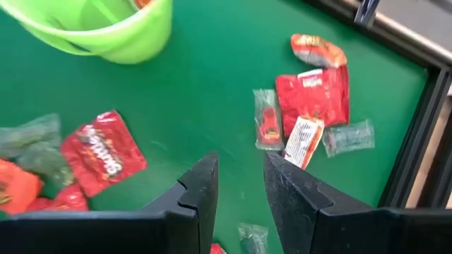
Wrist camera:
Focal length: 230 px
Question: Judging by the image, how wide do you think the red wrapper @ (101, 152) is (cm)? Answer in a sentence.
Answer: A gripper closing on the red wrapper @ (101, 152) needs an opening of about 7.5 centimeters.

